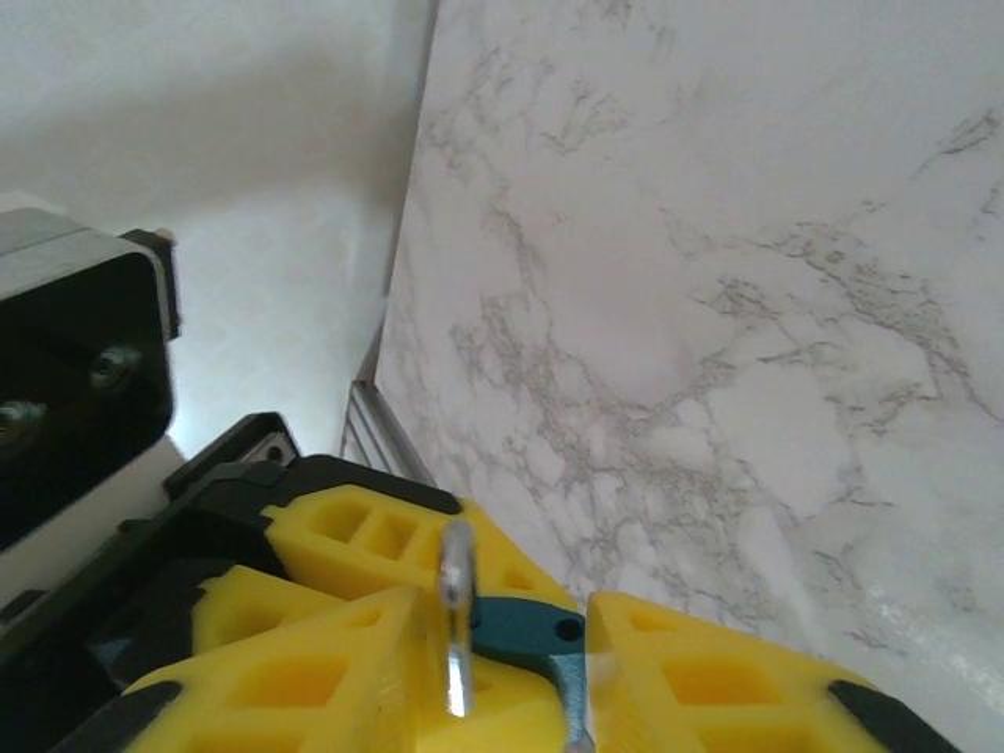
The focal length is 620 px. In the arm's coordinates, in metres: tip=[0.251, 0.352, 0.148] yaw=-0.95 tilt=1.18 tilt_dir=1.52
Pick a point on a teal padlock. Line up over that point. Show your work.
Teal padlock: pixel (524, 629)
Where the gripper would land: (976, 569)
Gap right in the picture ~ -0.009 m
Gap up in the picture ~ -0.004 m
Picture right, in the arm's axes = (cos(yaw), sin(yaw)) = (cos(-0.95), sin(-0.95)) = (0.582, -0.813)
Picture up, in the arm's axes = (-sin(yaw), cos(yaw)) = (0.813, 0.582)
Move = gap right * picture right + gap up * picture up = -0.009 * (0.582, -0.813) + (-0.004) * (0.813, 0.582) = (-0.008, 0.005) m
Target = tip + move = (0.251, 0.352) + (-0.008, 0.005) = (0.243, 0.357) m
Length of the move = sqrt((-0.008)**2 + 0.005**2) = 0.009 m
Lined up before the move (within 0.02 m)? 0.009 < 0.02, so yes
